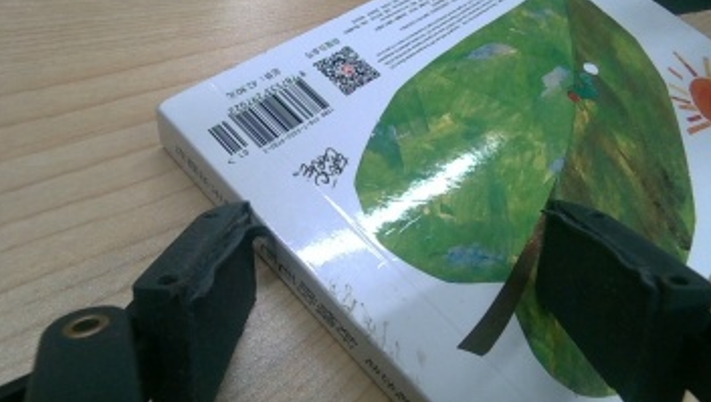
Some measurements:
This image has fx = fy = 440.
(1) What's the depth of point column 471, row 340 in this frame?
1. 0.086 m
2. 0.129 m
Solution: 1
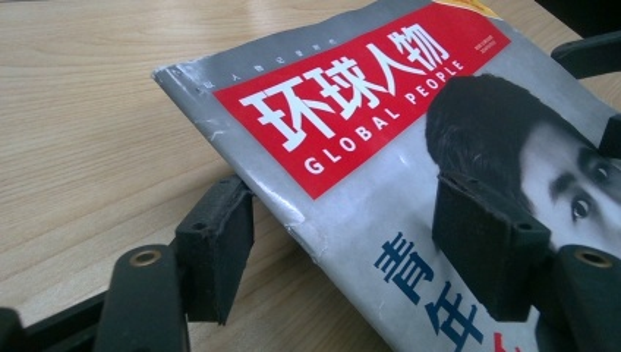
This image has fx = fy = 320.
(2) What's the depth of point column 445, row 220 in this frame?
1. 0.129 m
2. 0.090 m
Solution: 2
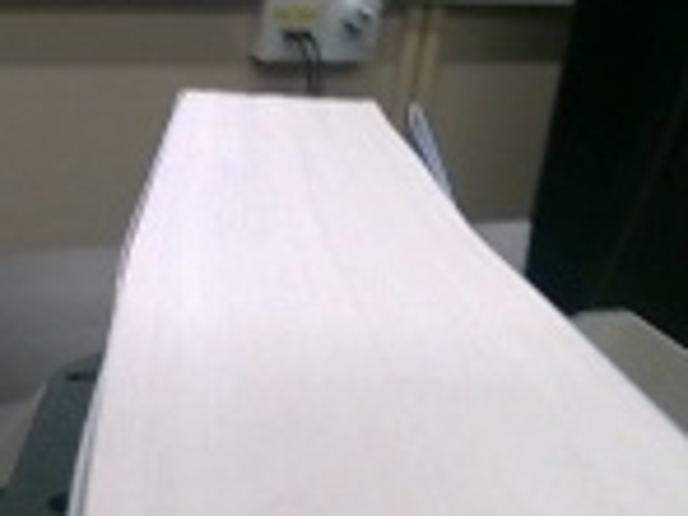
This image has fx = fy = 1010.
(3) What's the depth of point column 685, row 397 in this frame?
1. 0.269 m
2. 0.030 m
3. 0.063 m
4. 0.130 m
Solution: 1
